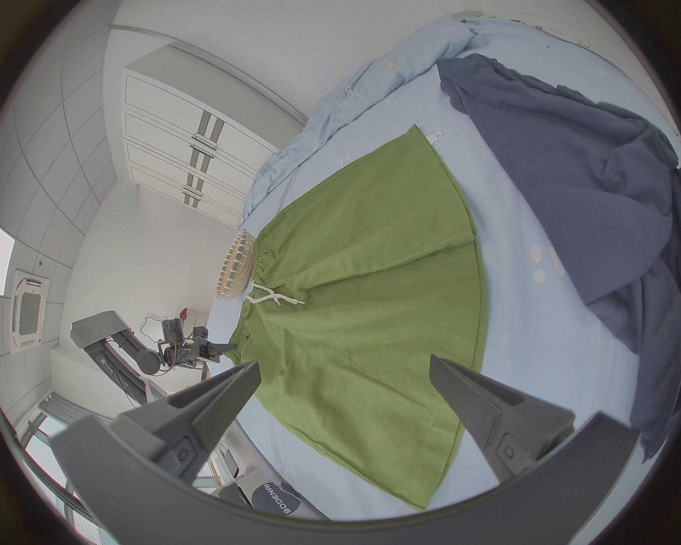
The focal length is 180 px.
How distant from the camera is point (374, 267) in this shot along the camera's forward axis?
0.213 m

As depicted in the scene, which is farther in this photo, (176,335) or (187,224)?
(187,224)

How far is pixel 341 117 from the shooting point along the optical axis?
1.614 feet

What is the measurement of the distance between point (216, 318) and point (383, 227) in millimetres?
965

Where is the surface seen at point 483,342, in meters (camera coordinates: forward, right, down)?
(0.120, 0.116, 0.056)

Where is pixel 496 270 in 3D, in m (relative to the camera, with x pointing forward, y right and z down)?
(0.130, 0.136, -0.002)

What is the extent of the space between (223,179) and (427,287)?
1986 millimetres

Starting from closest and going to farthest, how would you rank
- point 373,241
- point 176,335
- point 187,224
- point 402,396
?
point 402,396
point 373,241
point 176,335
point 187,224

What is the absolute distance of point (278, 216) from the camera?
491 mm

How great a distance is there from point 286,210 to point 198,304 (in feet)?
10.530

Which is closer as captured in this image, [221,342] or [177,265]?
[221,342]

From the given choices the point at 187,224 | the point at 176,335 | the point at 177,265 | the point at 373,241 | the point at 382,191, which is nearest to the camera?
the point at 373,241

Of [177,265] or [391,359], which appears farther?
[177,265]

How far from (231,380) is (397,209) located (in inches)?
9.35

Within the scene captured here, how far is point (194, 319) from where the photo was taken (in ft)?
8.145

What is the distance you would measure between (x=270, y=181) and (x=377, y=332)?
0.925 metres

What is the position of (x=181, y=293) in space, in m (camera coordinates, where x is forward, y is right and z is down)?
(2.465, -2.622, 0.347)

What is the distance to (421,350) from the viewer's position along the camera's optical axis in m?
0.152

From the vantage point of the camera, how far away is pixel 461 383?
62 mm

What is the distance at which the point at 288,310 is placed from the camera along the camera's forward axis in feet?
0.976

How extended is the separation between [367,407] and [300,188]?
58.1 centimetres

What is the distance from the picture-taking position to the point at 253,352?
0.347 metres

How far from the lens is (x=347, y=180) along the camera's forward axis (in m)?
0.341
